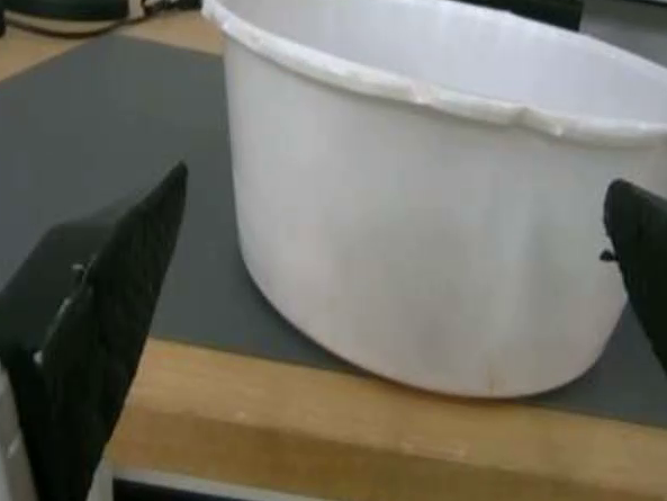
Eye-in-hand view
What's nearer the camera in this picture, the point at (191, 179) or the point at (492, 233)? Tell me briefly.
Closer: the point at (492, 233)
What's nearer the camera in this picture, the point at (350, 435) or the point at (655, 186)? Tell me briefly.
Closer: the point at (655, 186)
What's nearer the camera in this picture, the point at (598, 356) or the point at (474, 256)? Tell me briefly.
Closer: the point at (474, 256)
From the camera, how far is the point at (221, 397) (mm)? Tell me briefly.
218 mm from the camera.
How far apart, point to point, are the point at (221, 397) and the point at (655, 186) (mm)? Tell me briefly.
Somewhere around 170 mm.
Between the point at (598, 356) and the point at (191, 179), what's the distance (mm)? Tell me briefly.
~235 mm
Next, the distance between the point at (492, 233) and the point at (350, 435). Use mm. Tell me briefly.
80 mm
